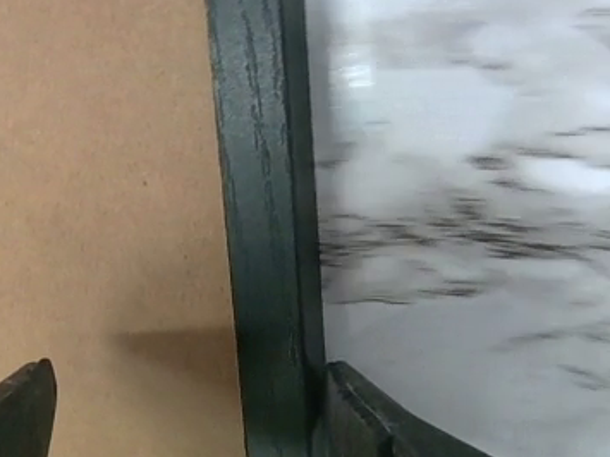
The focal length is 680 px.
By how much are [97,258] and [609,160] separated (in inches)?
4.21

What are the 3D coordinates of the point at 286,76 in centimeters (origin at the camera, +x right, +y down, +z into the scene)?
(-0.4, -2.8, 13.0)

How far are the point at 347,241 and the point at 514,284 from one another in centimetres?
3.4

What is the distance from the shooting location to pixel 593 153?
5.10 inches

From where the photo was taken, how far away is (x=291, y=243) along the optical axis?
0.441 ft

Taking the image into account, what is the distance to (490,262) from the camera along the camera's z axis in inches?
5.46

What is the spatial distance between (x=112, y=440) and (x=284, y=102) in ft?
0.314

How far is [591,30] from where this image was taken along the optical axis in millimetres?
126

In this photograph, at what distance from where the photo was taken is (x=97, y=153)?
148mm

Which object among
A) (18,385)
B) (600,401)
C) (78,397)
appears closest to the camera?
(18,385)

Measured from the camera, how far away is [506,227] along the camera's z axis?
0.137 metres

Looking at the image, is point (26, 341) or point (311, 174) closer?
point (311, 174)

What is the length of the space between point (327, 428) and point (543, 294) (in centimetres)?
5.1

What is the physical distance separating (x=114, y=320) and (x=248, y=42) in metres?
0.071

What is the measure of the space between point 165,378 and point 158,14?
8.1cm

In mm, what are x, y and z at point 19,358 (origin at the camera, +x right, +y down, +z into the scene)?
(-75, 34, 167)

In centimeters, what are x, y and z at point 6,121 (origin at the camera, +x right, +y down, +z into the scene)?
(-7.0, -2.6, 15.3)

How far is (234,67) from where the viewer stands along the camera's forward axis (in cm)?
13.0

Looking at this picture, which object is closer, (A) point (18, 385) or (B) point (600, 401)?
(A) point (18, 385)

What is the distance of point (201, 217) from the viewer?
0.143 meters

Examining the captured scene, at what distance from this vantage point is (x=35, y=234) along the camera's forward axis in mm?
157

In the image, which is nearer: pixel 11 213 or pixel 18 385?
pixel 18 385

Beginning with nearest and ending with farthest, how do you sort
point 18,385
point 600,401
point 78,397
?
point 18,385
point 600,401
point 78,397
